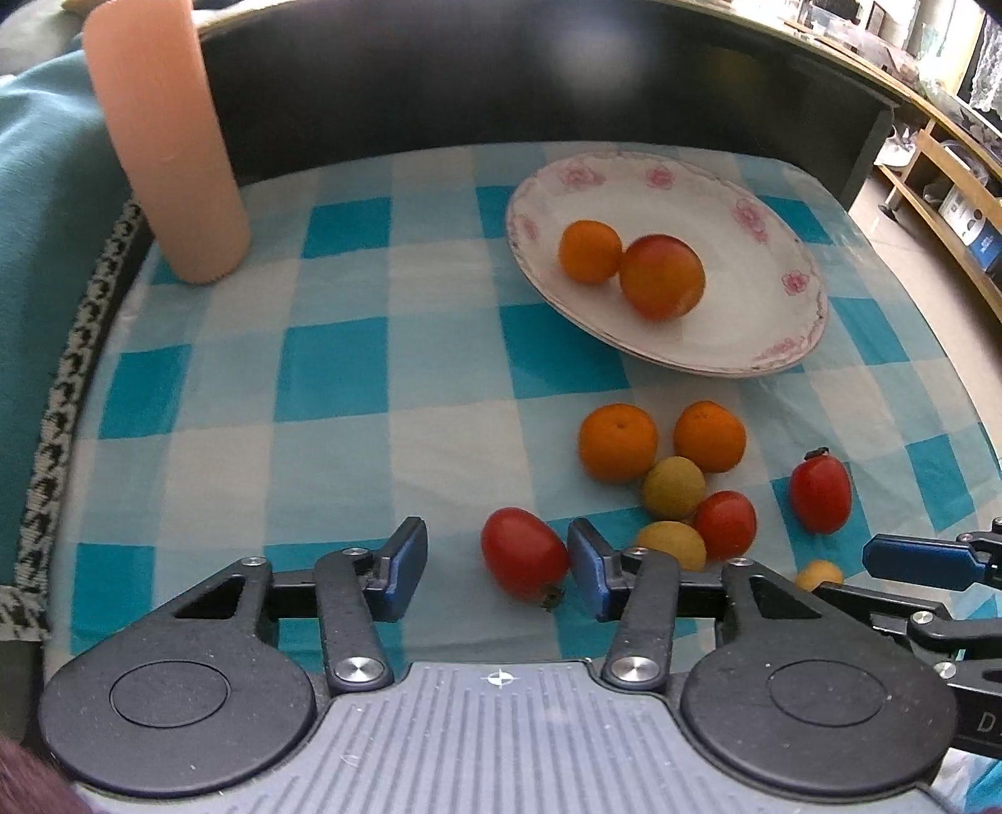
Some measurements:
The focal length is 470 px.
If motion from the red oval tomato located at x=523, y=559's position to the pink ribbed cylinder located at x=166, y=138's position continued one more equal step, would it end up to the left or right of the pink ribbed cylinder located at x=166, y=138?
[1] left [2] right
1

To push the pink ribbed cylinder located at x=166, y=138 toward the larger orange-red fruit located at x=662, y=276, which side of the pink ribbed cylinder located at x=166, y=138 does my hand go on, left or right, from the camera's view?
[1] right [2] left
2

